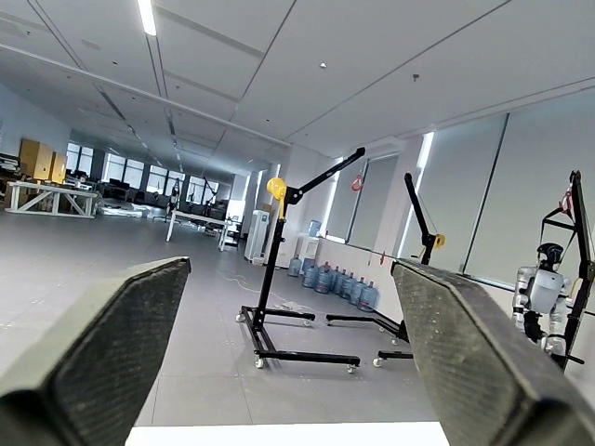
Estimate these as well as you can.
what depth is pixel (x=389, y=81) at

about 270.0 centimeters

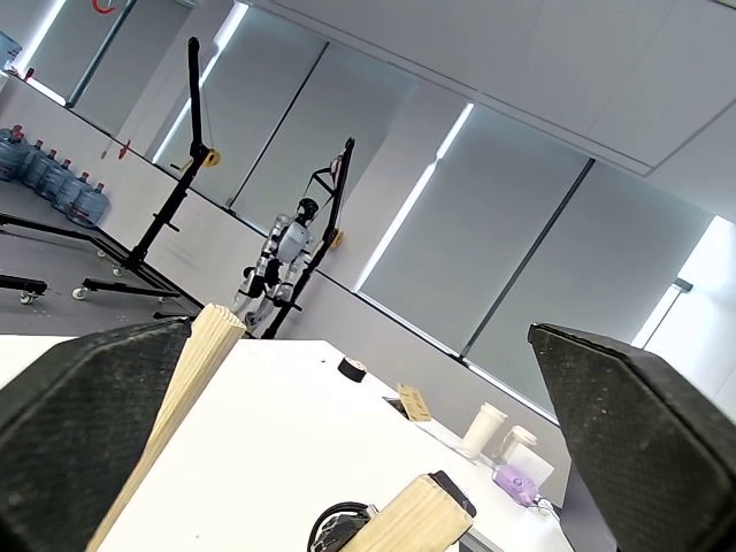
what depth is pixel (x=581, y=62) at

about 176.0 centimeters

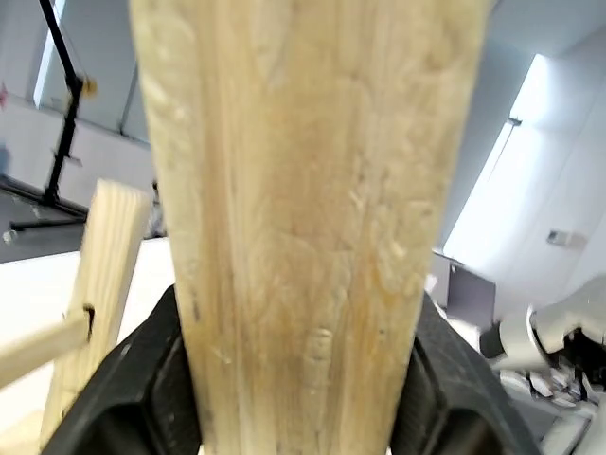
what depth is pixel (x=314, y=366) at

about 6.1 centimeters

